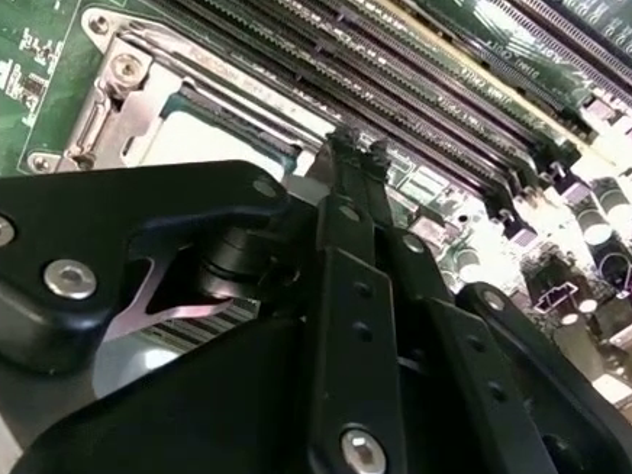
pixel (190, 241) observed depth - 100 mm
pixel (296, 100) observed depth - 165 mm
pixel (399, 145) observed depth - 170 mm
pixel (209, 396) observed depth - 70 mm
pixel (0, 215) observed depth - 75 mm
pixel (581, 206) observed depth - 185 mm
